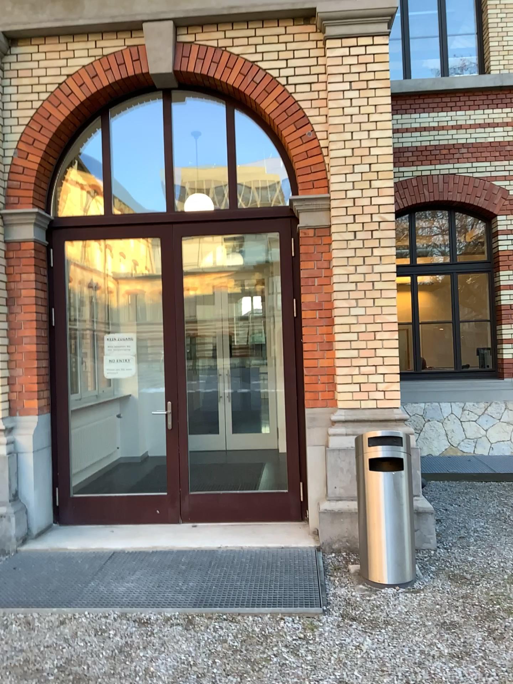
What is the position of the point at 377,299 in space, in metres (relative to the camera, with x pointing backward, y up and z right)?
(-4.70, 0.29, 1.00)

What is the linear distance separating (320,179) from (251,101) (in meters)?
0.94

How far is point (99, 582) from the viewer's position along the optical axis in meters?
3.89

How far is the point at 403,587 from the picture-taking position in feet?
12.3

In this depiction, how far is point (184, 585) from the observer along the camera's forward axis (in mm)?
3830

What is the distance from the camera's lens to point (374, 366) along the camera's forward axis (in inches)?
185

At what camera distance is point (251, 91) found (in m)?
4.94

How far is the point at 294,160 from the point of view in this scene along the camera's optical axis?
4.95 meters

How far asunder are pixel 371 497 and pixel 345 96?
321 centimetres

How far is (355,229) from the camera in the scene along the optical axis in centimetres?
472

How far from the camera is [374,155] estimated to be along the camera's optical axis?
186 inches

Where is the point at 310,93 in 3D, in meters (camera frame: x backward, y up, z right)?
(-4.89, 2.07, 0.47)

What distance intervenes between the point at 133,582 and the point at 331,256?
289 centimetres

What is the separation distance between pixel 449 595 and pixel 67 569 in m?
2.64

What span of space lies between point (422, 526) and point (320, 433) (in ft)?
3.65

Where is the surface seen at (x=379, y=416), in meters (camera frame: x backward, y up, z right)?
(-4.59, -0.66, 1.00)

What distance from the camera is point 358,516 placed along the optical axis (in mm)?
4516
